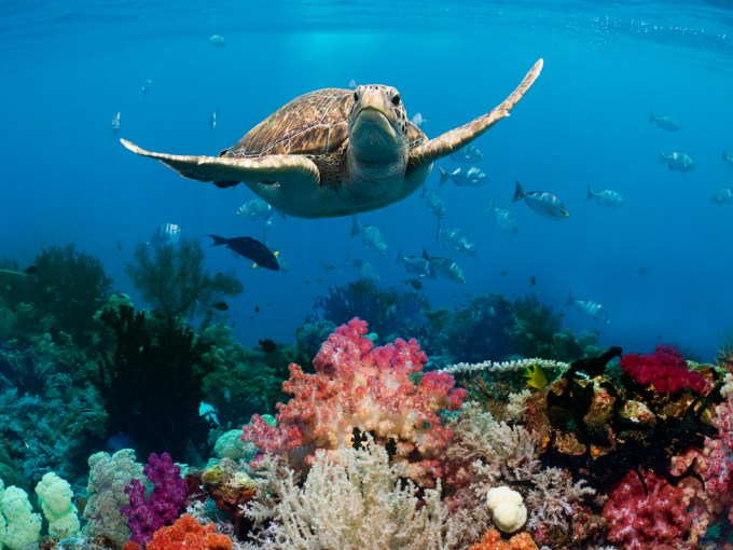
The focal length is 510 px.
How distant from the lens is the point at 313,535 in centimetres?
266

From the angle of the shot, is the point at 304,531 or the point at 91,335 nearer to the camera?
the point at 304,531

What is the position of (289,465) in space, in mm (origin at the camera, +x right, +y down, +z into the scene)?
(-485, 1199, 3258)

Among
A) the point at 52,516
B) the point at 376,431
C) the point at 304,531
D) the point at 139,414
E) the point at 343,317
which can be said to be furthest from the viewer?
the point at 343,317

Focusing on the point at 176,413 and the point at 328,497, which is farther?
the point at 176,413

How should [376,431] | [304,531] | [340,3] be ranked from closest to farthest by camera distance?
[304,531] → [376,431] → [340,3]

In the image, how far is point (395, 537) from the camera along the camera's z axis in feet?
8.24

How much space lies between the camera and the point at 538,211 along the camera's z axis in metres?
9.59

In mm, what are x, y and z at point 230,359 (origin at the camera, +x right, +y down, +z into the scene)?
(-2231, 1385, 8490)

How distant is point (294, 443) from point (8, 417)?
594 cm

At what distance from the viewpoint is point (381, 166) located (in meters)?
4.73

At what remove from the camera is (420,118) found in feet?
33.0

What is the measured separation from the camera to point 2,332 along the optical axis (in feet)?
32.5

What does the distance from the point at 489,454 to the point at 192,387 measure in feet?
14.1

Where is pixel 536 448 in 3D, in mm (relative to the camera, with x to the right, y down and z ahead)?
(943, 959, 2831)

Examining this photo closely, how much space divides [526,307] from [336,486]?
1001 centimetres

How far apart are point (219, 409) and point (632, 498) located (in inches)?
238

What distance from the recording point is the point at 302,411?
3.26 m

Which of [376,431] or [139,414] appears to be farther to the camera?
[139,414]

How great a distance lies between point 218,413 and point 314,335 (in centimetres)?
285

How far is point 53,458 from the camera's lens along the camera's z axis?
20.5 feet

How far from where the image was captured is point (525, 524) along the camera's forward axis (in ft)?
8.38

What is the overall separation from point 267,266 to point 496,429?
5513 mm
